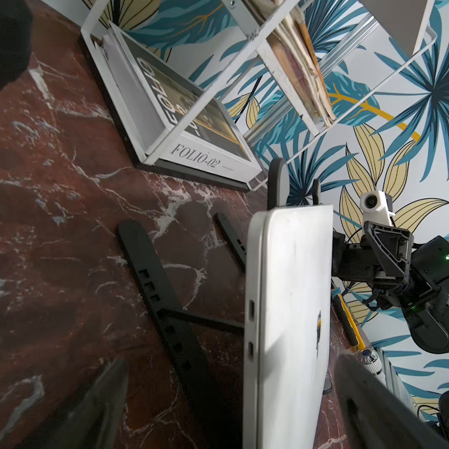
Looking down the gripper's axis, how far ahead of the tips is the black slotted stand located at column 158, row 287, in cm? Around 10.1 cm
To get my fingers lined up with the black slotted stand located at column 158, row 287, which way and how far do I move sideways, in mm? Left 58 mm
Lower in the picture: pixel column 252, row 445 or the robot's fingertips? Pixel column 252, row 445
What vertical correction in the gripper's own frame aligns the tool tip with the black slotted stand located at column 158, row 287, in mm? Down 51 mm
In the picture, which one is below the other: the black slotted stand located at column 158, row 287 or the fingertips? The fingertips
